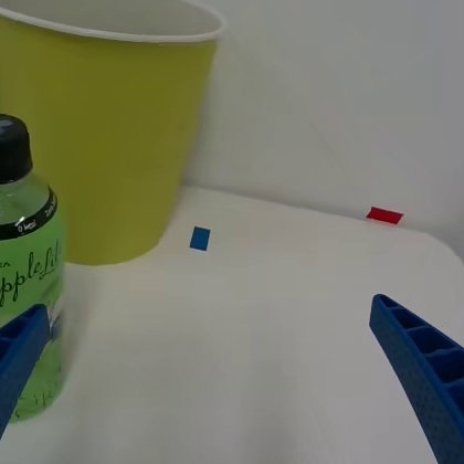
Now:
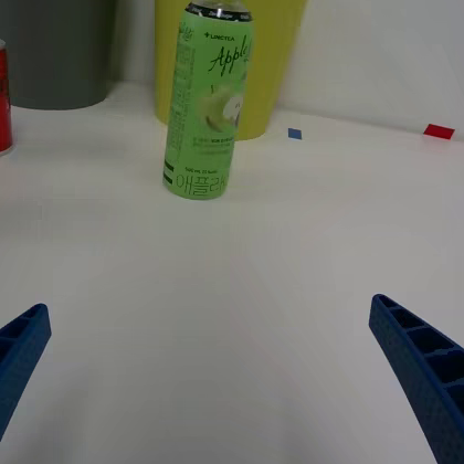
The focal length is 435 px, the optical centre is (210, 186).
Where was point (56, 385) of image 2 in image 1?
out of view
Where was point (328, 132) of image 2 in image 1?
[245, 228]
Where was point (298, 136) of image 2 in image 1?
[203, 244]
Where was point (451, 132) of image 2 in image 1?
[398, 216]
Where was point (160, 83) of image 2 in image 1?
hidden
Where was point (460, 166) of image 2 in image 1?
[398, 282]
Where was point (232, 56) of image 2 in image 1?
[13, 283]
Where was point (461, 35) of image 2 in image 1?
[412, 114]
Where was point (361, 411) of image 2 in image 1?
out of view
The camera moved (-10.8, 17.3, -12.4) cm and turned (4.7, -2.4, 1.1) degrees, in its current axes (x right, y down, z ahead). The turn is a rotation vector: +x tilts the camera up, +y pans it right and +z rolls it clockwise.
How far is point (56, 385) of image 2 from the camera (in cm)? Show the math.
In image 1: out of view, so can't triangulate
Depth ~ 22.3 cm
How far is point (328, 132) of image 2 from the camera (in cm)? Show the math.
In image 1: (245, 228)
Lens distortion: small
Corrected for the turn = (245, 228) rotated by (-4.7, 2.4, -1.1) degrees = (265, 264)
Disparity in y = 264 - 132 = 132 px
Pixels from centre = 264 - 186 = 78 px
Depth = (focal length * move down - pixels from centre * move ahead) / disparity = (435 * 17.3 - 78 * (-12.4)) / 132 = (7525.5 - (-967.2)) / 132 = 8492.7 / 132 = 64.3 cm
